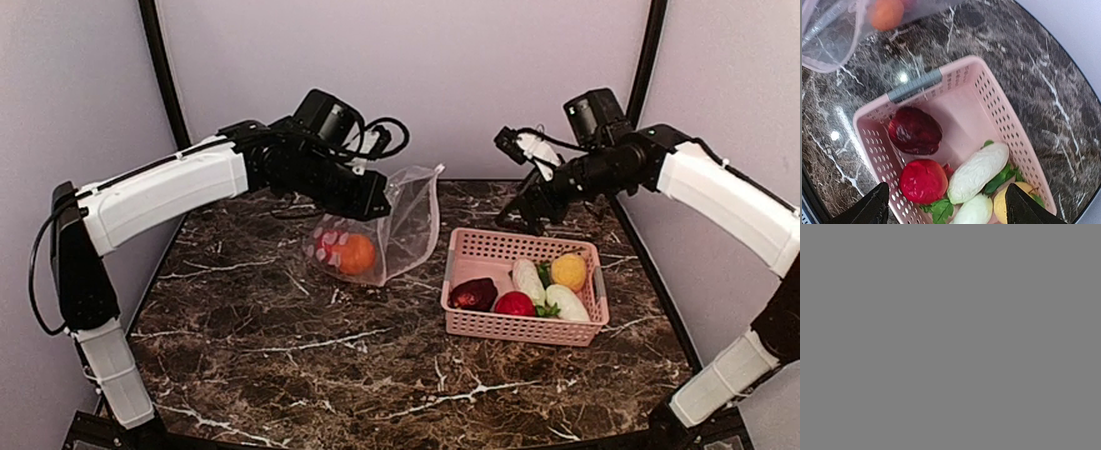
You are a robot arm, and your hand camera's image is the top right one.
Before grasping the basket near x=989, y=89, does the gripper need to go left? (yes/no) no
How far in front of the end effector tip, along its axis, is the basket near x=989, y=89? 16.6 cm
